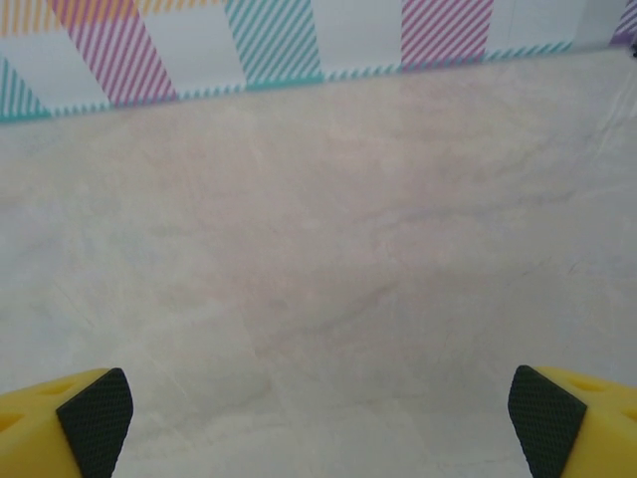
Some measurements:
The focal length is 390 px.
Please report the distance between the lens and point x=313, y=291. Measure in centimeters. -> It's roughly 25.3 centimeters from the lens.
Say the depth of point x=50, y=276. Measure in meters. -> About 0.294 meters.
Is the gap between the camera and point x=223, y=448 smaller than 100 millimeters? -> no
